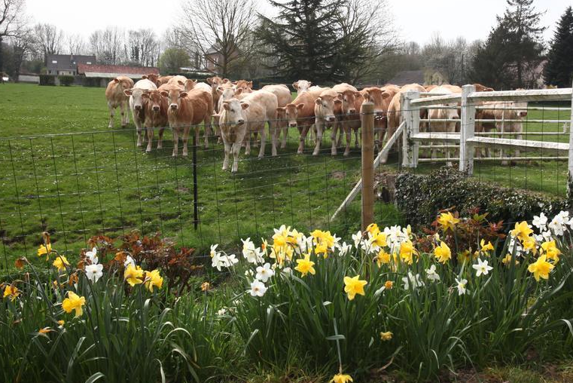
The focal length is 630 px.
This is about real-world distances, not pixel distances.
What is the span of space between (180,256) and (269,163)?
10.0 m

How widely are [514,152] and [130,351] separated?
12.4 meters

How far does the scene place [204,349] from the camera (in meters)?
3.98

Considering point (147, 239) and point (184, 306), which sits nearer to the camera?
point (184, 306)

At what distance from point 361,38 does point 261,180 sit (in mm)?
34208

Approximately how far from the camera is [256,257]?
446cm

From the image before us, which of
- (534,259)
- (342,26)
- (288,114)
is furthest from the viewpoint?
(342,26)

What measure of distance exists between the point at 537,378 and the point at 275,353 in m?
1.64

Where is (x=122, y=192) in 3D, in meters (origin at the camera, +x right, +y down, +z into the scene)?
(-3.10, 0.02, 12.18)

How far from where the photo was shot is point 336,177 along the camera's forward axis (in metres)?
12.9

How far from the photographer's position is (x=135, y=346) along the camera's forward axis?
370 cm

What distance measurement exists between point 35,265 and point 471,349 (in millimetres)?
6118

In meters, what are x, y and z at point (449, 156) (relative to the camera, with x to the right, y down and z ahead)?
(3.40, -0.73, 13.00)

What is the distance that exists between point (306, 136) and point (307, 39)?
85.6 feet

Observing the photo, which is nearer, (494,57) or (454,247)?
(454,247)

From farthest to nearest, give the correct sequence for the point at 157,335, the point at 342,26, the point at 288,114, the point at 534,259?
the point at 342,26, the point at 288,114, the point at 534,259, the point at 157,335

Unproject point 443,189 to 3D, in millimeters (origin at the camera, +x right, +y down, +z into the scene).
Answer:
(2113, -25, 8434)

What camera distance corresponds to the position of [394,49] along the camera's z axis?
49830 mm

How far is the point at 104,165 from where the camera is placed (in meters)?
14.8

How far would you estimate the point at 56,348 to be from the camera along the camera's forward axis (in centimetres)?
380

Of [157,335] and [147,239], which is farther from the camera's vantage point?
[147,239]

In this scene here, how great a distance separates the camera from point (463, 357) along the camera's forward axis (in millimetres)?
4025

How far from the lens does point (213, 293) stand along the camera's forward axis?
502 cm
